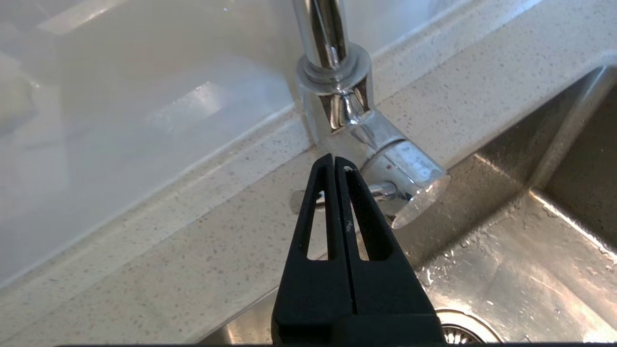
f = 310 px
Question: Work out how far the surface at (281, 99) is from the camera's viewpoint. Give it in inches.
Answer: 9.7 in.

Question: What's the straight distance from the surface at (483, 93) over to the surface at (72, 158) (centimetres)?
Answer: 31.4 cm.

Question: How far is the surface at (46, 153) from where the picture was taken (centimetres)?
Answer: 18.0 cm.

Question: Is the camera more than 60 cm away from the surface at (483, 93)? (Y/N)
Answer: N.

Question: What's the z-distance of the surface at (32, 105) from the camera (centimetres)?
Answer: 16.1 cm.

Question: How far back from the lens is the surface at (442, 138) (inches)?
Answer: 10.2 in.

